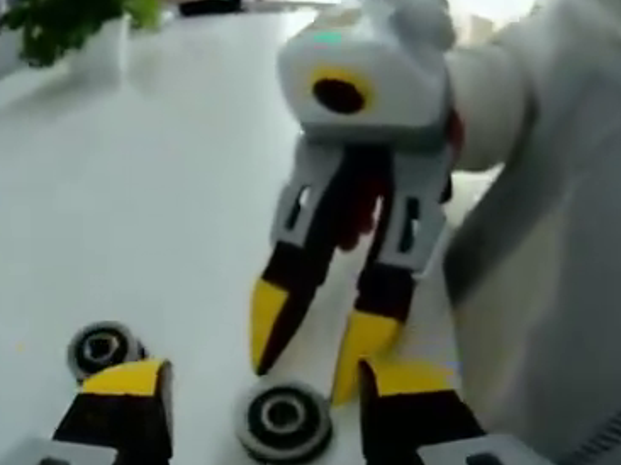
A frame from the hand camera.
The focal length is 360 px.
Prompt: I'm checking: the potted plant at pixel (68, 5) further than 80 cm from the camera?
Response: no

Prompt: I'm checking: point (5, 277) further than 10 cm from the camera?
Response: yes

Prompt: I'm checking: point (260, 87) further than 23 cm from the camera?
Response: yes

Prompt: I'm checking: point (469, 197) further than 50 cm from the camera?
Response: no

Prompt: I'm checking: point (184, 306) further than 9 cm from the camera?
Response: yes

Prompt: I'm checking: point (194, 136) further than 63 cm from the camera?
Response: no

